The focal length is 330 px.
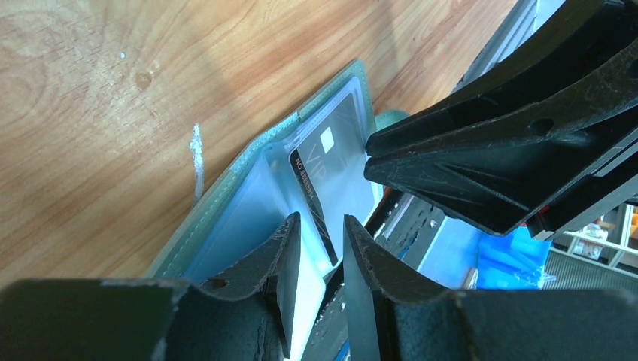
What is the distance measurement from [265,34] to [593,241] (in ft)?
15.789

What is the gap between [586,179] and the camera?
14.4 cm

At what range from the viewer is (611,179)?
0.137 m

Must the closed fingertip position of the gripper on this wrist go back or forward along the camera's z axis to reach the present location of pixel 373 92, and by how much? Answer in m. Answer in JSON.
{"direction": "forward", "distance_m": 0.050}

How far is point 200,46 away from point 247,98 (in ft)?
0.085

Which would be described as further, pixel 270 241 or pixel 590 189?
pixel 590 189

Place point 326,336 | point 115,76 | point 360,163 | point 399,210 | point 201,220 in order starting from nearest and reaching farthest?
point 115,76
point 201,220
point 360,163
point 326,336
point 399,210

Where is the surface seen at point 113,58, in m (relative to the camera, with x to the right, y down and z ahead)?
(-0.059, -0.035, 0.090)

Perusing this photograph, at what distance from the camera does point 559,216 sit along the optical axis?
15.9 centimetres

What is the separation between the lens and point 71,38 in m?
0.082

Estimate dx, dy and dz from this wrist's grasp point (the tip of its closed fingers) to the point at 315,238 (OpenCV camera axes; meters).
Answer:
(-0.003, 0.011, 0.019)

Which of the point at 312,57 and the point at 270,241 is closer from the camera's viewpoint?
the point at 270,241

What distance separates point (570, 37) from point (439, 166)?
0.245 ft

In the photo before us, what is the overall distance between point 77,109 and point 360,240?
90 millimetres

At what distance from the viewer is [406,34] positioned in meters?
0.214

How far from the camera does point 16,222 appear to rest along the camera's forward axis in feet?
0.270

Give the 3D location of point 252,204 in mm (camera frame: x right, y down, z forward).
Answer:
(-29, 8, 132)

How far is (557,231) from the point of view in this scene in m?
0.159

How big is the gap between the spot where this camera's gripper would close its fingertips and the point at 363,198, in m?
0.060

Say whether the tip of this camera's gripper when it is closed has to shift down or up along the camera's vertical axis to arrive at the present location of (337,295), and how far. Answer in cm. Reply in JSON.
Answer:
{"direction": "down", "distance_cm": 6.2}

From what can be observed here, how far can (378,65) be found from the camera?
196mm

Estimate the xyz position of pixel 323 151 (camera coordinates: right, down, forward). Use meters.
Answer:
(-0.001, -0.015, 0.157)

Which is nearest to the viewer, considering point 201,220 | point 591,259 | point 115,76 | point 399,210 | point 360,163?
point 115,76

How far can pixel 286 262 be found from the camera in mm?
91

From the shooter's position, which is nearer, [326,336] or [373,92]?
[373,92]

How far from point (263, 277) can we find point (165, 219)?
0.180 ft

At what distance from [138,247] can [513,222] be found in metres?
0.166
